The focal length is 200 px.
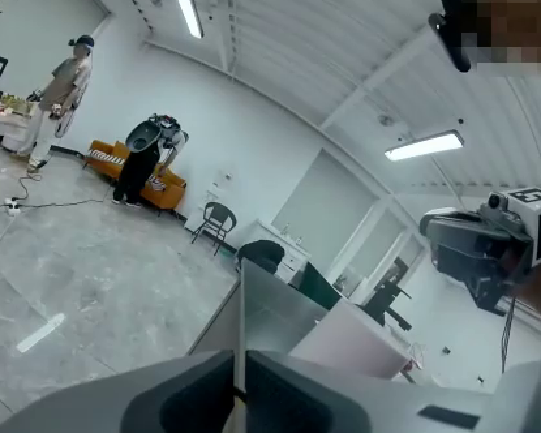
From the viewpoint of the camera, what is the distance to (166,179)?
10.087 feet

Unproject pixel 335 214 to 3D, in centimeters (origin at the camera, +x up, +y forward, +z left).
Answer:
(5.8, 381.1, -125.3)

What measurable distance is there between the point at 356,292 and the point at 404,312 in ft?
5.37

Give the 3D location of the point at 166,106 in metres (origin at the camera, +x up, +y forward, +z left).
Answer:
(2.097, 3.163, 1.794)

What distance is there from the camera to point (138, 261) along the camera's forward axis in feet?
4.54

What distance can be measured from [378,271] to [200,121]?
4.65 meters

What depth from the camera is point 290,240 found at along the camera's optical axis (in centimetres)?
317.5

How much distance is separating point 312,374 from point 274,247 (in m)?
2.70

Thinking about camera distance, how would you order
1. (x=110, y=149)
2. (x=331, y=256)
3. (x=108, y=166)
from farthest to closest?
(x=331, y=256), (x=110, y=149), (x=108, y=166)

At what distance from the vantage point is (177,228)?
2.77 meters

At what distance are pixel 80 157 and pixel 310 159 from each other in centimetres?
440.4

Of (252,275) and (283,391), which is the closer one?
(283,391)

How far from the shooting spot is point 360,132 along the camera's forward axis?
3066 millimetres

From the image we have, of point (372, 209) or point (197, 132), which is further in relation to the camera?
point (372, 209)

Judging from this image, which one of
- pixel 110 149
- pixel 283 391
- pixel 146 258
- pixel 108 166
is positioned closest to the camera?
pixel 283 391

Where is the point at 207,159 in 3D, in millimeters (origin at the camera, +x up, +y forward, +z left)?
(1018, 3339, 1060)

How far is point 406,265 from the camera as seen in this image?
13.914 ft

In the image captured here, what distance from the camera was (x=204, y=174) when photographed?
334.3 cm

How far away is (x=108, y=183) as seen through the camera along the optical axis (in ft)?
8.60

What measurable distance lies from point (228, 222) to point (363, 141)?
261.3 centimetres

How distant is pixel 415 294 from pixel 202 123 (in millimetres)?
5950

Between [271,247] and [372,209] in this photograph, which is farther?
[372,209]

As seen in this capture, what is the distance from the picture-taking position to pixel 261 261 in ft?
8.19
